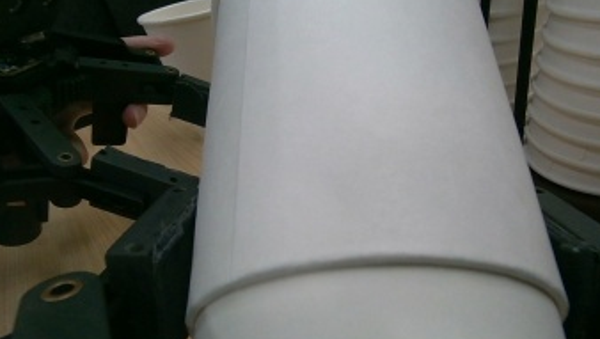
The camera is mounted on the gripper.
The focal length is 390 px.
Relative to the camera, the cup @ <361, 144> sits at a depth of 6.0 cm.
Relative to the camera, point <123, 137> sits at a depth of 22.2 cm.
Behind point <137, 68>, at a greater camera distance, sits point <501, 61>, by 3.3 cm.
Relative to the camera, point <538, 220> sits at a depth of 6.3 cm.
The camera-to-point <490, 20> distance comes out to 22.3 cm.
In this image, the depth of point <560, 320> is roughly 6.0 cm.
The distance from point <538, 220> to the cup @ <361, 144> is 3.4 cm.
